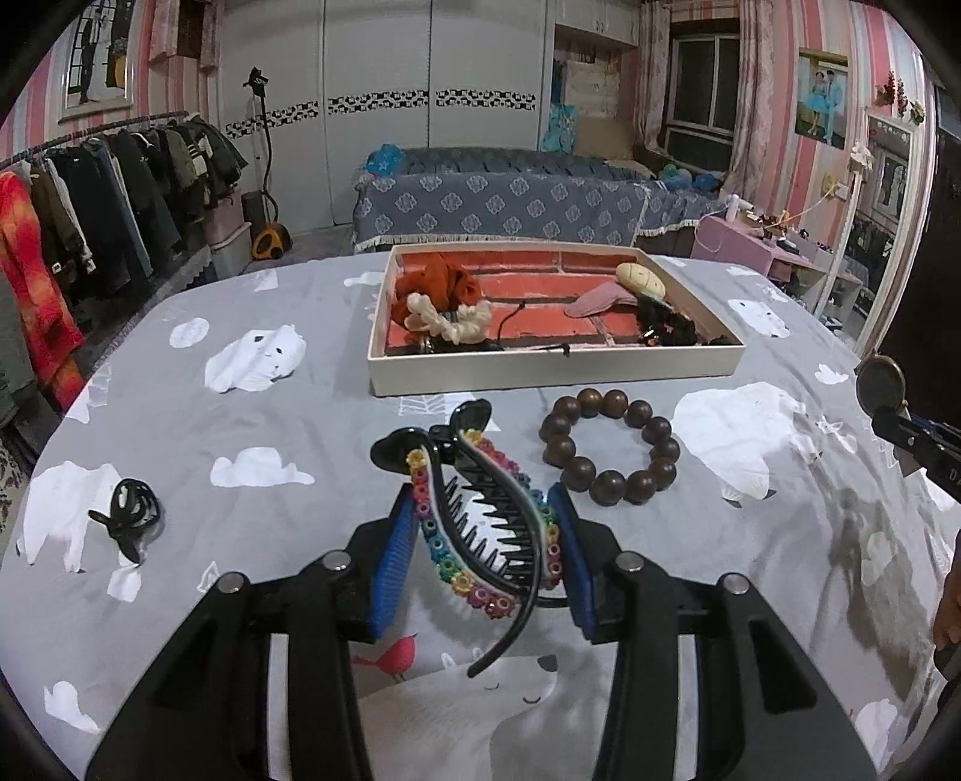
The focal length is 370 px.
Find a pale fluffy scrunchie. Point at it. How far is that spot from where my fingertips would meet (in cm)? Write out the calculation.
Where the fingertips would meet: pixel (480, 490), depth ≈ 13.1 cm
Pale fluffy scrunchie: pixel (472, 324), depth ≈ 28.9 cm
Ahead = object depth − fingertip depth = 28.9 − 13.1 = 15.8 cm
Right of the fingertips ≈ -0.6 cm
Down from the fingertips ≈ -9.0 cm
Straight-line distance = √(ahead² + right² + down²) = √(15.8² + (-0.6)² + (-9.0)²) = 18.2 cm
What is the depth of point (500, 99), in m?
2.56
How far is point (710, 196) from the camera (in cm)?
187.8
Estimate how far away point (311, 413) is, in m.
0.25
